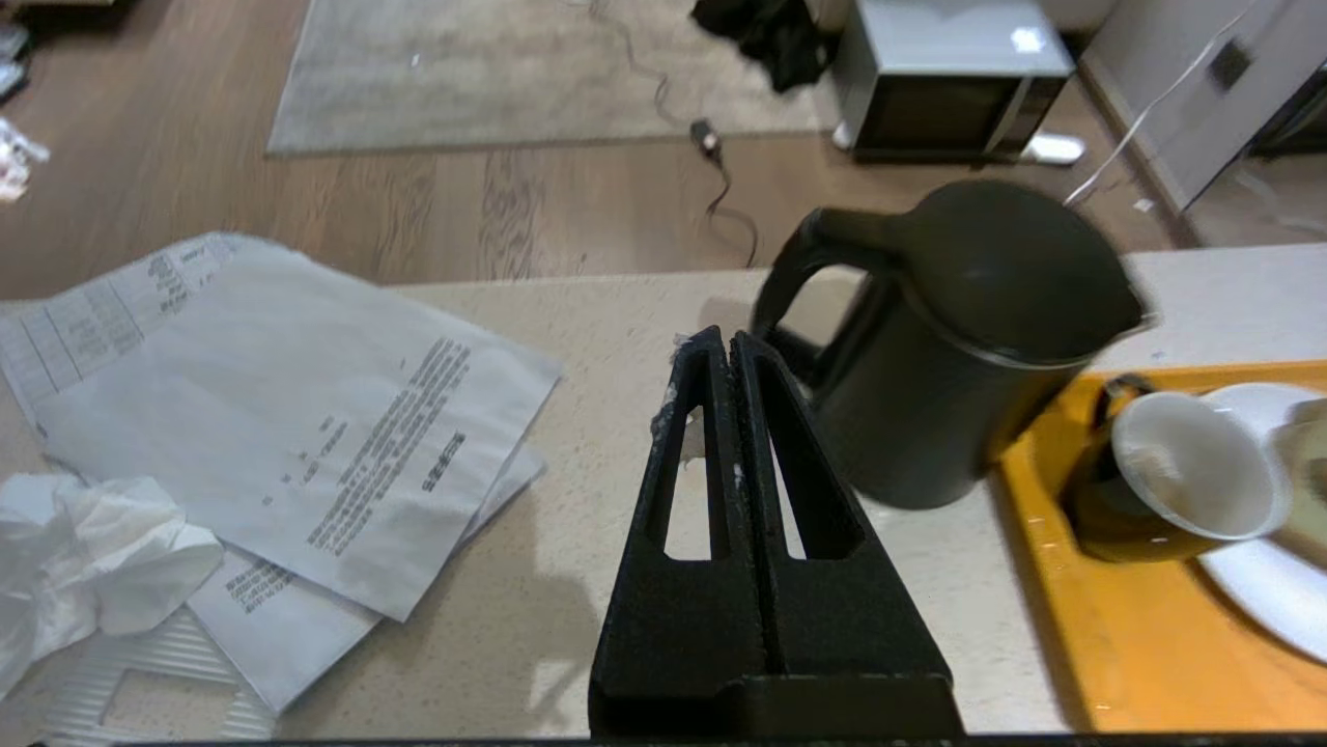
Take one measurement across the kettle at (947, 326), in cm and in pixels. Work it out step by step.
Actual size ≈ 15.4 cm
Edges: (839, 209), (1032, 419)
Apparent size = √((1032 - 839)² + (419 - 209)²) = 285 px
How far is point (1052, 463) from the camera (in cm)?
46.8
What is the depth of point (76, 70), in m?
1.904
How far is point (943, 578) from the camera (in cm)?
43.6
